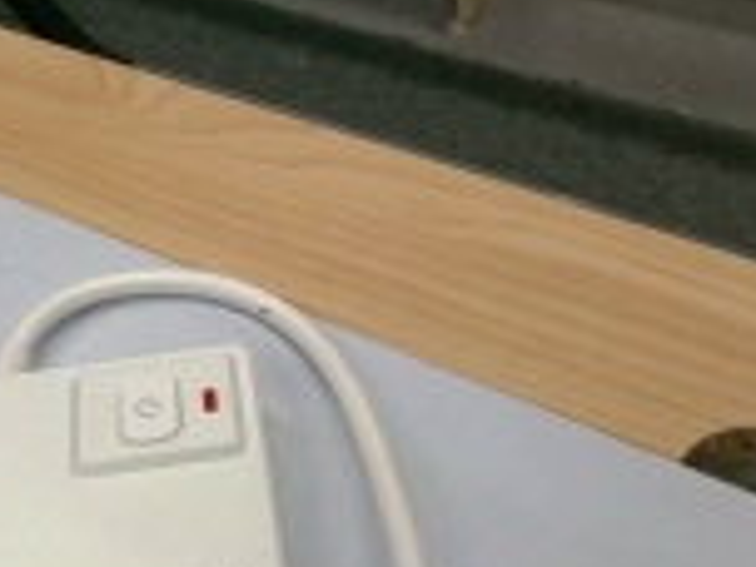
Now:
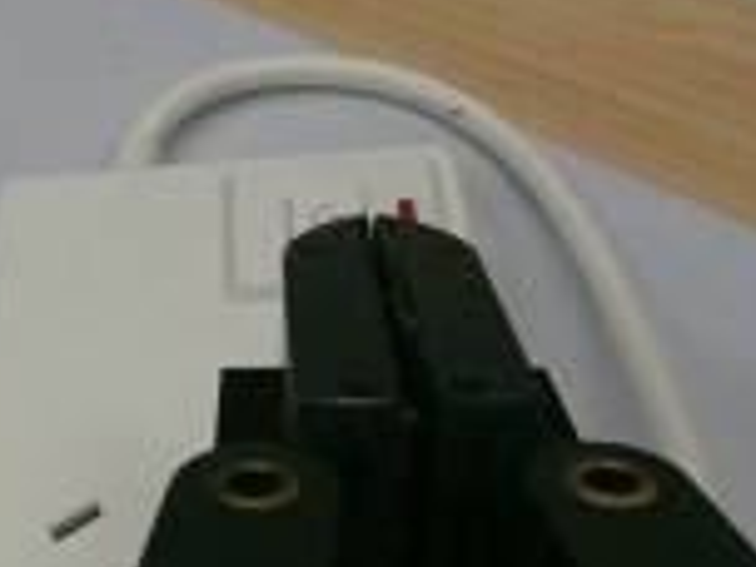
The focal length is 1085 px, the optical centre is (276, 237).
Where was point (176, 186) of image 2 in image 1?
[36, 388]
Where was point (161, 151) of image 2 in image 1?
[31, 356]
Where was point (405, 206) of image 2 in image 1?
[208, 394]
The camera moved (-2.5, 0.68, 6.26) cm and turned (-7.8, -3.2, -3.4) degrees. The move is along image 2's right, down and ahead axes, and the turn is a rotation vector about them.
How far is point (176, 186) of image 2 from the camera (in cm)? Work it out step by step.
In image 1: (36, 388)
Lens distortion: small
With the camera's turn undone = (36, 388) rotated by (7.8, 3.2, 3.4) degrees = (97, 226)
Shift in x = 97 - 176 = -79 px
Pixels from centre = 97 - 276 = -179 px
Depth = (focal length × move right - pixels from centre × move ahead) / shift = (1085 × (-2.5) - (-179) × 6.26) / (-79) = (-2712.5 - (-1120.54)) / (-79) = -1591.96 / (-79) = 20.2 cm
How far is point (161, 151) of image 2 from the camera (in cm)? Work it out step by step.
In image 1: (31, 356)
Lens distortion: small
With the camera's turn undone = (31, 356) rotated by (7.8, 3.2, 3.4) degrees = (93, 195)
Shift in x = 93 - 161 = -68 px
Pixels from centre = 93 - 276 = -183 px
Depth = (focal length × move right - pixels from centre × move ahead) / shift = (1085 × (-2.5) - (-183) × 6.26) / (-68) = (-2712.5 - (-1145.58)) / (-68) = -1566.92 / (-68) = 23.0 cm
